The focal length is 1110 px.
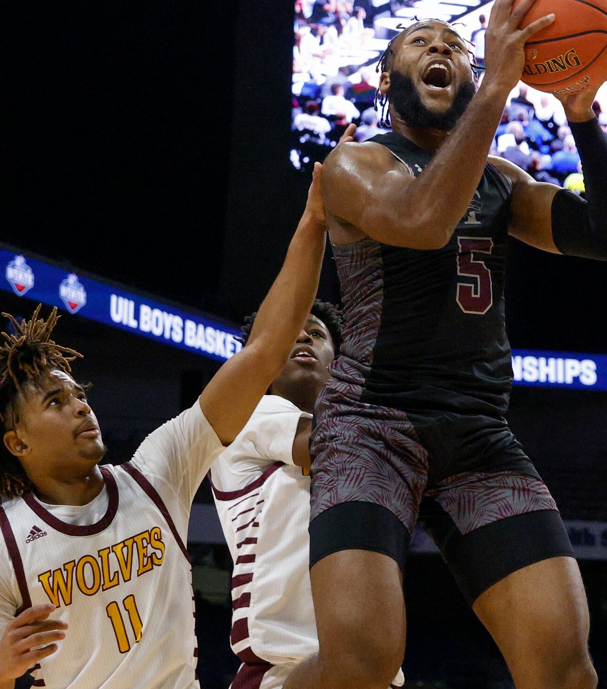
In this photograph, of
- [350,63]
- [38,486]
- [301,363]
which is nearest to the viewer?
[38,486]

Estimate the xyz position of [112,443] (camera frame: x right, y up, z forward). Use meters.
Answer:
(-2.87, -1.50, 16.77)

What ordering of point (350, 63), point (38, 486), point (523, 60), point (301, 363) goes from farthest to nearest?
1. point (350, 63)
2. point (301, 363)
3. point (38, 486)
4. point (523, 60)

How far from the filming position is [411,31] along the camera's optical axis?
329cm

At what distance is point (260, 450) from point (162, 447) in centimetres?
41

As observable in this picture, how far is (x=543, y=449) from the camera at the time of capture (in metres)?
21.2

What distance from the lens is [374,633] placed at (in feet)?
8.78

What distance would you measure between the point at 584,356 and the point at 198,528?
7.26 m

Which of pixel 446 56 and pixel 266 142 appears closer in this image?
pixel 446 56

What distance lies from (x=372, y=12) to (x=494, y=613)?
14.9 meters

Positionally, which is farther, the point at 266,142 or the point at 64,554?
the point at 266,142

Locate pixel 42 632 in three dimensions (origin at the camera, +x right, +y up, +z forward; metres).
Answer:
(-0.70, -0.77, 2.99)

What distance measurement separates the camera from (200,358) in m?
19.2

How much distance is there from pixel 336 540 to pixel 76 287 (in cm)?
1245

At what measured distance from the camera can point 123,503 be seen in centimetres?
354

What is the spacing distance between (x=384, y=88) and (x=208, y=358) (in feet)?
48.9

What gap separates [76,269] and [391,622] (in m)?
12.6

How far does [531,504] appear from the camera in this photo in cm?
288

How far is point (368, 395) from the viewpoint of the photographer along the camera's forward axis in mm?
3004

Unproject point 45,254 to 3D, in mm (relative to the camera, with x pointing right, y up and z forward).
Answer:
(-3361, 1173, 14545)

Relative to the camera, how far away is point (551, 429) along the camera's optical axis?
21.4 meters

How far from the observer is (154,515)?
3512 mm

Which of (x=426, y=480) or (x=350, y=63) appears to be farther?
(x=350, y=63)
